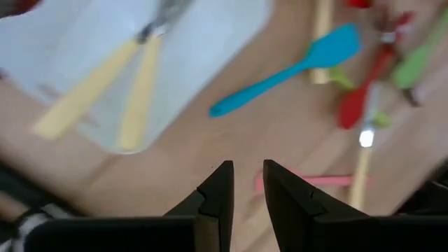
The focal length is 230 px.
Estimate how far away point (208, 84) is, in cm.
27.8
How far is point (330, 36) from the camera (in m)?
0.272
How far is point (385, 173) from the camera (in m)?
0.382
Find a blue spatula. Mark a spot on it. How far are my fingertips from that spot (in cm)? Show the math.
Where the fingertips would meet: pixel (246, 168), depth ~ 11.0 cm
Blue spatula: pixel (338, 45), depth ~ 27.5 cm
Ahead = object depth - fingertip depth = 27.5 - 11.0 = 16.5 cm
Right of the fingertips ~ 12.7 cm
Down from the fingertips ~ -12.0 cm
Straight-line distance = sqrt(ahead**2 + right**2 + down**2) = sqrt(16.5**2 + 12.7**2 + (-12.0)**2) = 24.0 cm
